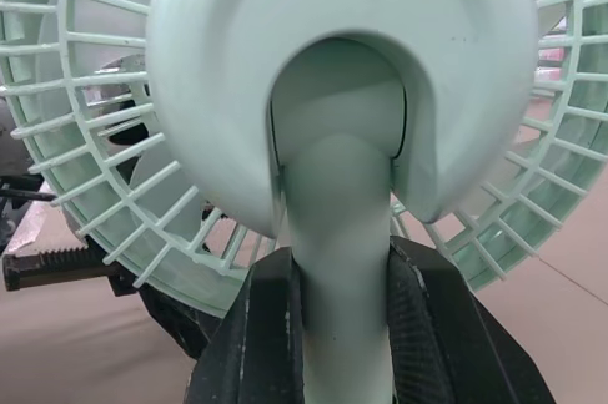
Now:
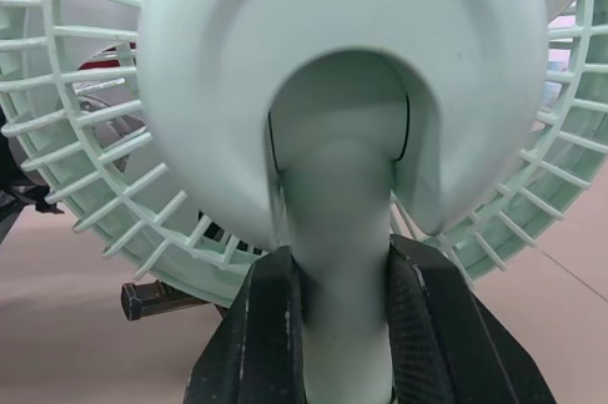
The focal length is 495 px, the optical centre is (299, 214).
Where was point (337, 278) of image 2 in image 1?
moved
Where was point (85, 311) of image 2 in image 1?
[66, 360]
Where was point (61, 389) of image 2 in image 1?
out of view
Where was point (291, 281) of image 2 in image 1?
on the gripper
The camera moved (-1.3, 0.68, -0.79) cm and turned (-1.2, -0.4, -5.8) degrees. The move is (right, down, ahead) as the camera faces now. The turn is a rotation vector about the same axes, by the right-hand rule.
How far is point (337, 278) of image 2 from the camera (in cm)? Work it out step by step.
Same point in image 1: it moved, so can't triangulate
Estimated depth ~ 8.6 cm
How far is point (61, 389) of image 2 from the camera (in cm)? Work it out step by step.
Same point in image 1: out of view, so can't triangulate
Estimated depth ~ 24.7 cm
